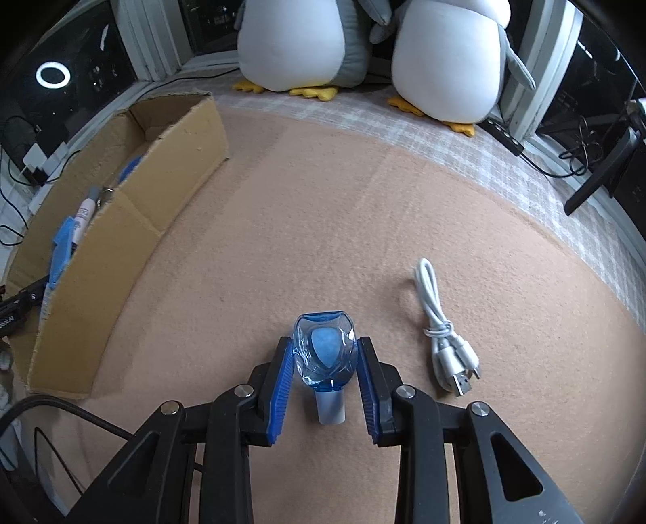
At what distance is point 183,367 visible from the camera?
0.126 m

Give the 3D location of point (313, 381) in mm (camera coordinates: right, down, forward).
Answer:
(-5, 45, 104)

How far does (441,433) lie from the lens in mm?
54

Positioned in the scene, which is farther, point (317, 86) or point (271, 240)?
point (317, 86)

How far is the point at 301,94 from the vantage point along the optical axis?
0.240 metres

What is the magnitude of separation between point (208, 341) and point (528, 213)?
0.909 ft

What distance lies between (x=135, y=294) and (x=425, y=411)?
0.188 m

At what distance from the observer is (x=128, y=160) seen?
0.200 meters

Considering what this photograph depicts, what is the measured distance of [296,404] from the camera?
119mm

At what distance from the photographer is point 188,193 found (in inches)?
6.45

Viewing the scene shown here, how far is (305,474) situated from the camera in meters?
0.103

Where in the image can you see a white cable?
(440,327)

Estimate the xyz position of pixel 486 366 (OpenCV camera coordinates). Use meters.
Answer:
(0.098, 0.053, 0.121)

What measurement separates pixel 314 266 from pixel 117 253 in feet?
0.427

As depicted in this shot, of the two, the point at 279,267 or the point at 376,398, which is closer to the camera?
the point at 376,398

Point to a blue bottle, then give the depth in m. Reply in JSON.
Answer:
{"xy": [325, 355], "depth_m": 0.105}

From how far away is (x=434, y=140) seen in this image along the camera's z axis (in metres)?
0.201

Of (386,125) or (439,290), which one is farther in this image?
(386,125)
